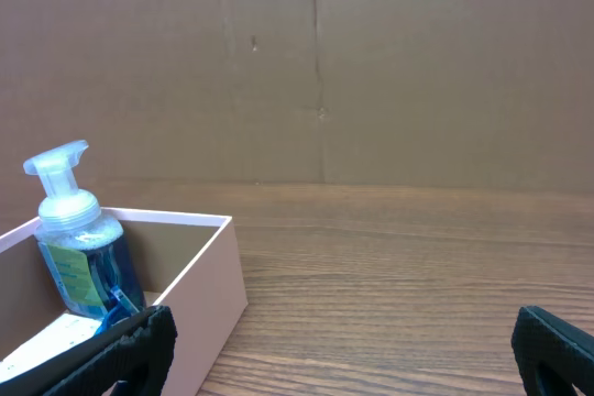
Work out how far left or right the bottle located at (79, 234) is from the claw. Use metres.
0.222m to the left

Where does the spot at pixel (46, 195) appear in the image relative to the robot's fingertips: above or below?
above

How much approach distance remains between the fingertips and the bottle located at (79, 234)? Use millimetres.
187mm

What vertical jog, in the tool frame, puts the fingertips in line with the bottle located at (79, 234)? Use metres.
0.084m down

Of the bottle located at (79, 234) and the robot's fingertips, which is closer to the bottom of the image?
the robot's fingertips

